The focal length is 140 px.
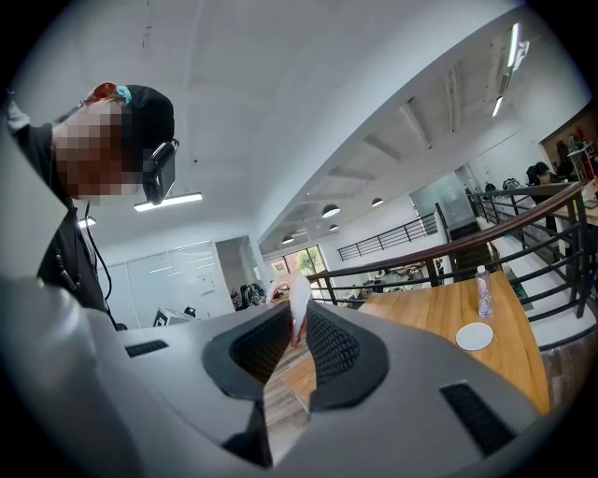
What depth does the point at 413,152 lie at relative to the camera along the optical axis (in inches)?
160.14

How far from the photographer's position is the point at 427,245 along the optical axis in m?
4.443

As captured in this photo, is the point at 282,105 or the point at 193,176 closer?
the point at 282,105

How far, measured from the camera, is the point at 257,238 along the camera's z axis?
342.2 centimetres

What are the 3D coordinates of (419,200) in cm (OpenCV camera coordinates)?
(512.1, -156.7, 498.8)

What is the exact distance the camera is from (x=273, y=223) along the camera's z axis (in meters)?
2.660

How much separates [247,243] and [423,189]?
7106mm

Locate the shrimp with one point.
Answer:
(299, 298)

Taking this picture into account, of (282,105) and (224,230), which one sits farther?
(224,230)

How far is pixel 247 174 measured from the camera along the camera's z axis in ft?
9.535

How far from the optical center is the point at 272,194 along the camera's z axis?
2456mm

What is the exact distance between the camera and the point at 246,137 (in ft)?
6.982

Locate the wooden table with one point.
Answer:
[439, 316]

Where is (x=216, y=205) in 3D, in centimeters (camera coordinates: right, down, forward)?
(-212.1, -76.8, 321.0)

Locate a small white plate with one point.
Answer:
(476,336)

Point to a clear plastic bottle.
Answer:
(481,292)

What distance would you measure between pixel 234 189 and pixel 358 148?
3.549m

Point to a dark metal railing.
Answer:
(468, 242)

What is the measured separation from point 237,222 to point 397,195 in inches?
245.53

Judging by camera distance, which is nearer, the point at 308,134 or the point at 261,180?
the point at 308,134

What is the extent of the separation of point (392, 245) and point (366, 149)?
4.161 meters

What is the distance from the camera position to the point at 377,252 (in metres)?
6.247
